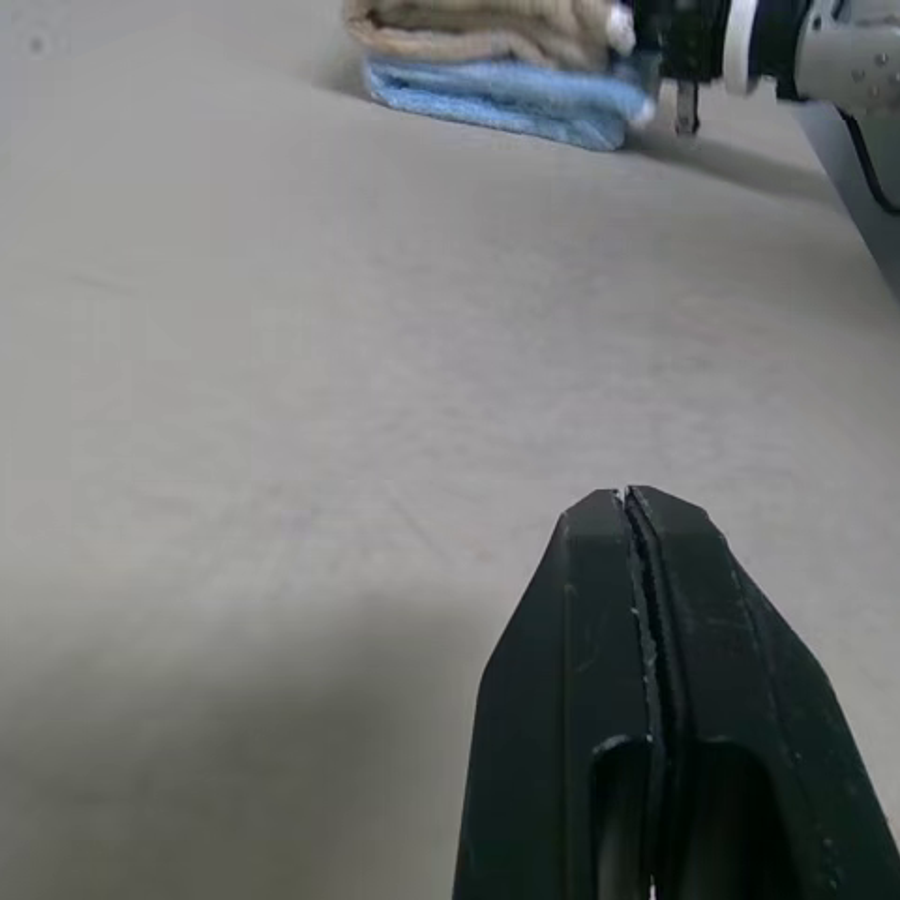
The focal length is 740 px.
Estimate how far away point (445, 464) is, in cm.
19.9
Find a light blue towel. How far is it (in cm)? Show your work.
Location: (570, 107)
Endpoints: (381, 101), (652, 105)
Size in the image = √((652 − 381)² + (105 − 101)²) = 271 px
Real size ≈ 15.2 cm
Depth = focal length × real size / size in the image = 740 × 15.2 / 271 = 41.5 cm
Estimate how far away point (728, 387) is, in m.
0.253
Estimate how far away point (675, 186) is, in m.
0.395
